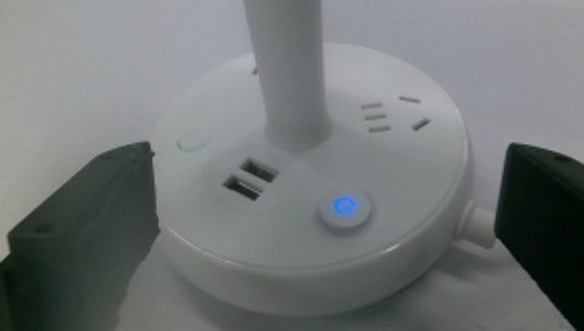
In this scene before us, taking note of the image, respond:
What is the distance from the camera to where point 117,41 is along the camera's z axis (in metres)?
0.27

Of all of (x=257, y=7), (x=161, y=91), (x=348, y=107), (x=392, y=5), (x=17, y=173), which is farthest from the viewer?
(x=392, y=5)

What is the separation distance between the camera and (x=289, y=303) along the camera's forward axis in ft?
0.41

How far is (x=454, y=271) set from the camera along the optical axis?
0.469 feet

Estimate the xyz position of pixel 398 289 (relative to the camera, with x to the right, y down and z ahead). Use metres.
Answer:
(0.031, 0.037, 0.132)

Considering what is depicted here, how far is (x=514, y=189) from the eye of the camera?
9.0 cm

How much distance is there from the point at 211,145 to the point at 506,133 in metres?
0.12

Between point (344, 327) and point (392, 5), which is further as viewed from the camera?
point (392, 5)

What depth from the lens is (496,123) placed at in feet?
0.61

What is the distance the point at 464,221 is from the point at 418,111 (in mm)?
42

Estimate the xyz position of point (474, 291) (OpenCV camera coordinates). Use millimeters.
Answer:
(56, 39, 138)

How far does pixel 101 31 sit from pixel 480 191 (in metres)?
0.25

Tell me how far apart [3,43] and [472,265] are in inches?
12.35

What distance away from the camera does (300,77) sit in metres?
0.13

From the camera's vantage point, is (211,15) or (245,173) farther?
(211,15)

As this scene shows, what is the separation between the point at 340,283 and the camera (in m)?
0.12

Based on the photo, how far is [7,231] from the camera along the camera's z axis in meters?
0.18

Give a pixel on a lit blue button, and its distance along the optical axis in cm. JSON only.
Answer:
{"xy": [344, 207], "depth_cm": 12.6}
